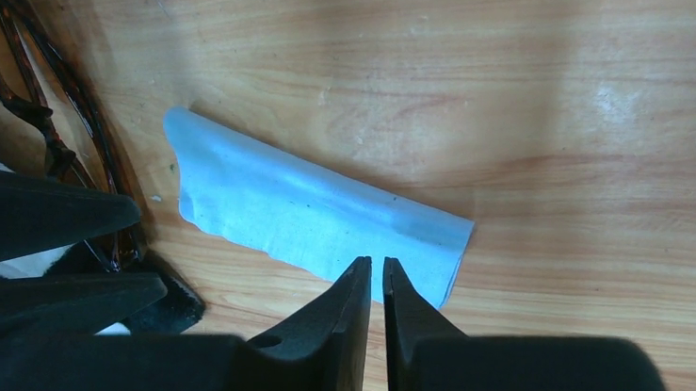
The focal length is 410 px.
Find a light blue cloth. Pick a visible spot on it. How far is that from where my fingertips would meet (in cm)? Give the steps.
Where the fingertips would meet: pixel (376, 266), depth ≈ 14.9 cm
Light blue cloth: pixel (286, 208), depth ≈ 18.9 cm
Ahead = object depth - fingertip depth = 18.9 - 14.9 = 4.0 cm
Right of the fingertips ≈ -4.4 cm
Down from the fingertips ≈ -2.2 cm
Distance = √(ahead² + right² + down²) = √(4.0² + (-4.4)² + (-2.2)²) = 6.3 cm
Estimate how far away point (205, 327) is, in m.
0.254
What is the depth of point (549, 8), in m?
0.124
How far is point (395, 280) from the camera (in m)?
0.116
